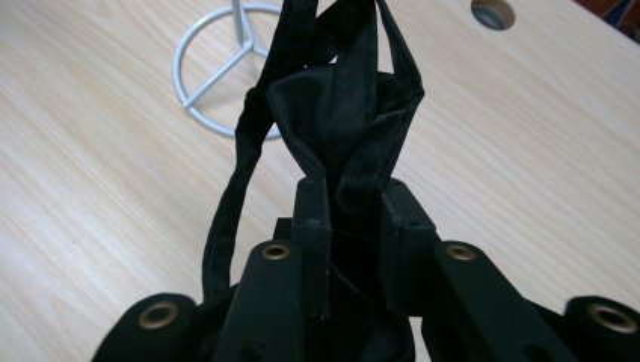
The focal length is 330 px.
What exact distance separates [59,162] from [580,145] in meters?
0.43

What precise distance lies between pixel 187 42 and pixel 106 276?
19.8cm

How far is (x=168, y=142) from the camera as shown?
0.26m

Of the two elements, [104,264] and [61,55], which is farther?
[61,55]

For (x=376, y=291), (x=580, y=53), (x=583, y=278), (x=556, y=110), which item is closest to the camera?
(x=376, y=291)

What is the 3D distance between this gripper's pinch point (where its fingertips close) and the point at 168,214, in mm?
175

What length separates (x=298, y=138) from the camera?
0.10m

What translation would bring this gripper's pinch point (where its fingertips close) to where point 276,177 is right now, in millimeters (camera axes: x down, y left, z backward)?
(-9, 42, -145)

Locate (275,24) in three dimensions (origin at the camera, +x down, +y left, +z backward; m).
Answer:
(-0.143, 0.040, -0.300)

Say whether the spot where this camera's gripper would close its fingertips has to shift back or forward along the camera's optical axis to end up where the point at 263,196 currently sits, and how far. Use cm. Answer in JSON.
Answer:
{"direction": "forward", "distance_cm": 13.9}

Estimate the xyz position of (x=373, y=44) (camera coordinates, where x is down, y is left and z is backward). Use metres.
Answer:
(-0.036, -0.014, -0.086)

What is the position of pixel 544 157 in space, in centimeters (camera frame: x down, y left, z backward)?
(-2.0, -19.9, -28.8)

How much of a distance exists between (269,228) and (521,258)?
7.85 inches

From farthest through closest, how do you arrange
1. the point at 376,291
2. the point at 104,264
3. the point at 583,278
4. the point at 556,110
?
1. the point at 556,110
2. the point at 583,278
3. the point at 104,264
4. the point at 376,291

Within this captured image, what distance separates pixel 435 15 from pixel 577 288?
0.27 m

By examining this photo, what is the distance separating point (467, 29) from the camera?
32.4 cm

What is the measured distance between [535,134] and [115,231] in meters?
0.35

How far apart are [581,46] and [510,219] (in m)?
0.21

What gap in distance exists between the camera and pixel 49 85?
10.29 inches

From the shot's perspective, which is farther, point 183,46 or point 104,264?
point 183,46

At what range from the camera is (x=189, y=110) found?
26.6 cm

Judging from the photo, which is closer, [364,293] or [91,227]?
[364,293]

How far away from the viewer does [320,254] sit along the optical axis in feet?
0.25

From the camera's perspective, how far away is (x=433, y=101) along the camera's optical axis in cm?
29.4

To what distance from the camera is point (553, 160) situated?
0.29m

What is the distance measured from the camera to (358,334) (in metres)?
0.09

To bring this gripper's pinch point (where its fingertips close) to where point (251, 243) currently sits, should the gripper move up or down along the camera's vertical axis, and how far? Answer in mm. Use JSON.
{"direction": "down", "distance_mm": 39}
